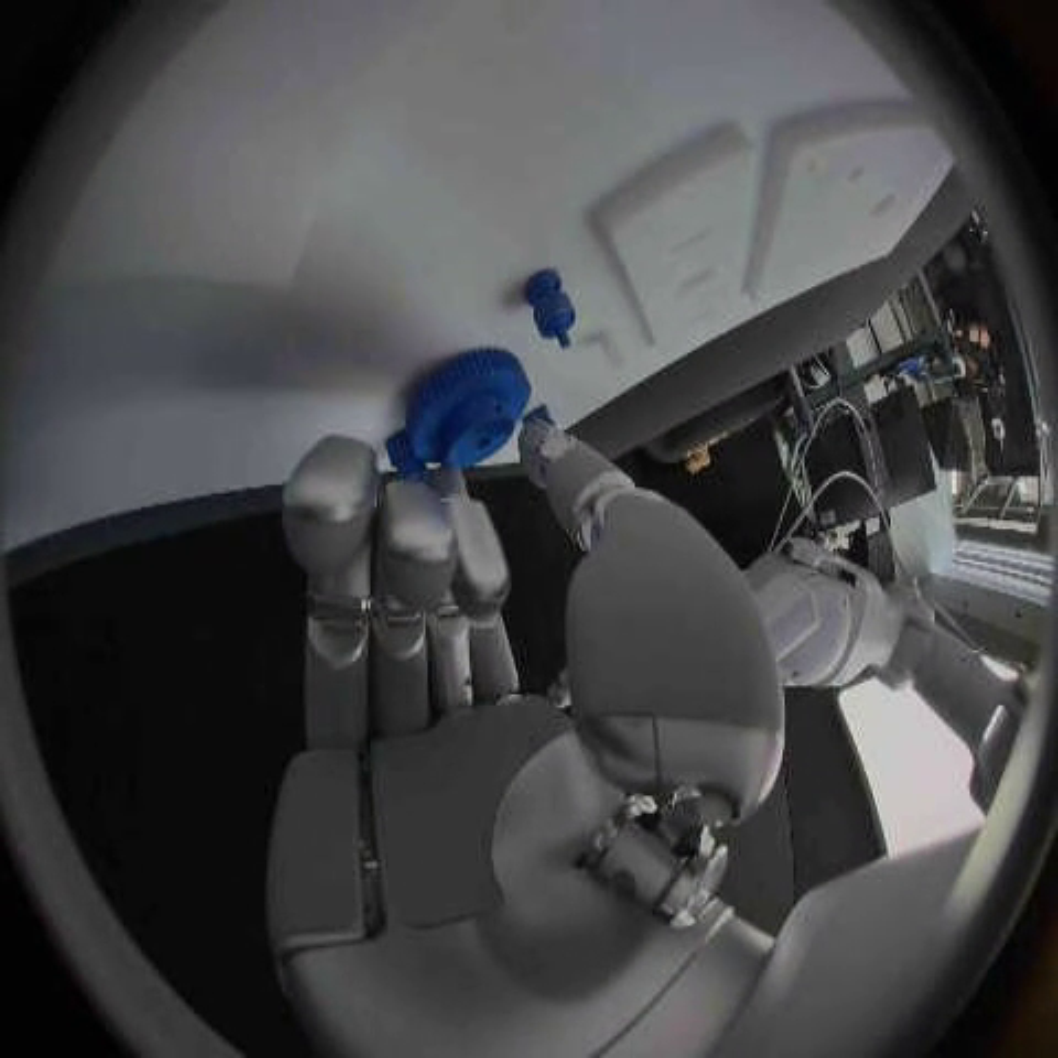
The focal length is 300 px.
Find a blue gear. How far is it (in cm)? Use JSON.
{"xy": [472, 406], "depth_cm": 11.9}
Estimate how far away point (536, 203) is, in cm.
6.0
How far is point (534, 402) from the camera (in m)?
0.184
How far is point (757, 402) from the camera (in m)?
0.937
